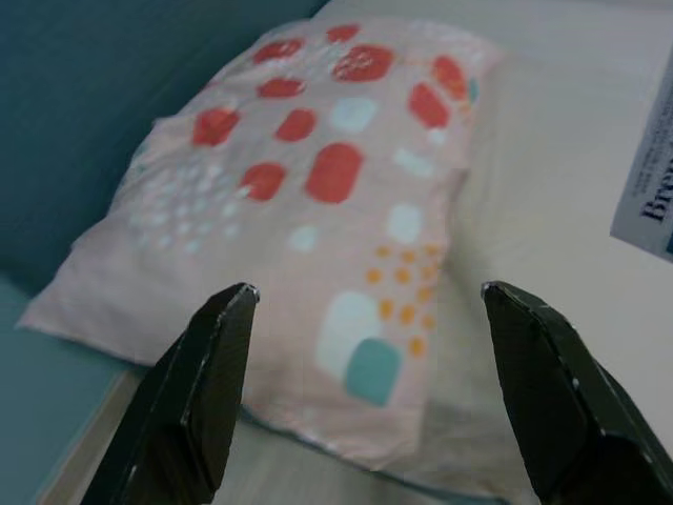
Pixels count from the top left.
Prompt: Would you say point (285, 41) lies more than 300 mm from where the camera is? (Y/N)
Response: Y

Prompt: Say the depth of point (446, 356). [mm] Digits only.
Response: 397

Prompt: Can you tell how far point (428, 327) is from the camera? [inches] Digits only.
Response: 14.2

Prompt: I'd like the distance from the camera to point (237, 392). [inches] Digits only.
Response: 3.8

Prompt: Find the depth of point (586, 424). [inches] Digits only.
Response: 2.7

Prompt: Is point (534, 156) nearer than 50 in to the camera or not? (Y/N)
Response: Y

